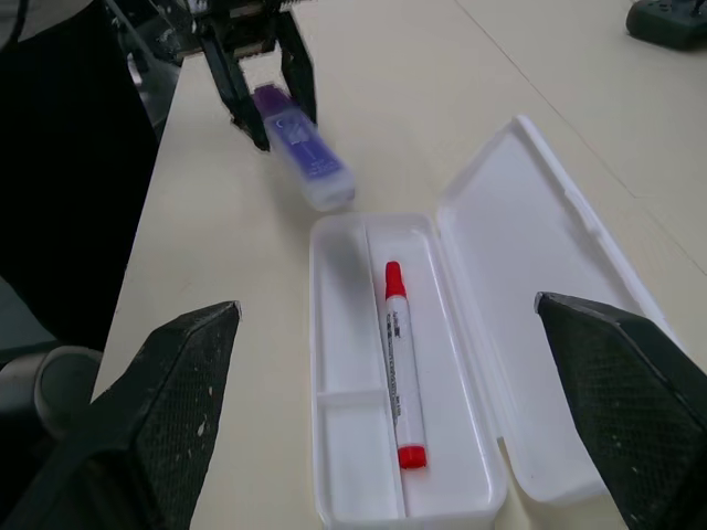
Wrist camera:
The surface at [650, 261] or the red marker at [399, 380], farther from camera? the surface at [650, 261]
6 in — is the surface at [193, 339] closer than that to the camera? yes
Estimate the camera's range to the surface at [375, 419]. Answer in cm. 22.8 cm
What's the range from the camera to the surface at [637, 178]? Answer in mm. 363 mm
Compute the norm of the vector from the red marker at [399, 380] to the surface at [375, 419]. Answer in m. 0.024 m
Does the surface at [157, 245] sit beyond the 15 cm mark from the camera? yes
